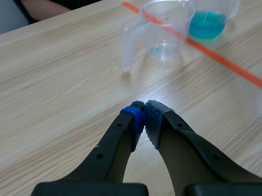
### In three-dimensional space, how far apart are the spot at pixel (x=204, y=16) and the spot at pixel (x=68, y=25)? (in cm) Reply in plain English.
34.5cm

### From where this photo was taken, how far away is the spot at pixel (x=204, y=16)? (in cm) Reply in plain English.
The camera is 33.3cm from the spot at pixel (x=204, y=16).

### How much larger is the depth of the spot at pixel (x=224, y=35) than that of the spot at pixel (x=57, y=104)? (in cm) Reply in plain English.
Around 8.1cm deeper.

